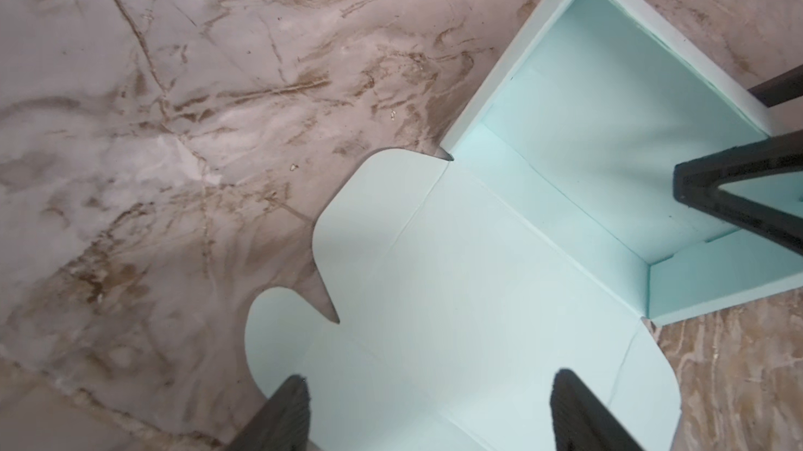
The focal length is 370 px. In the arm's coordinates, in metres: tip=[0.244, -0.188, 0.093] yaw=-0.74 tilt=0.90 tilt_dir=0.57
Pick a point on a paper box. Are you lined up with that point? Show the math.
Paper box: at (478, 297)
Spot straight below the gripper: (368, 379)
Error right in the image ≈ 0.057 m
Error up in the image ≈ 0.036 m
Image right, in the arm's axes = (cos(yaw), sin(yaw)) = (cos(-0.74), sin(-0.74)) = (0.738, -0.674)
Image up, in the arm's axes = (-sin(yaw), cos(yaw)) = (0.674, 0.738)
Move = error right × image right + error up × image up = 0.057 × (0.738, -0.674) + 0.036 × (0.674, 0.738) = (0.066, -0.012) m
New position = tip + move = (0.244, -0.188) + (0.066, -0.012) = (0.310, -0.200) m
Distance to move = √(0.066² + (-0.012)²) = 0.067 m
Lined up (within 0.02 m)? 0.067 ≥ 0.02, so no
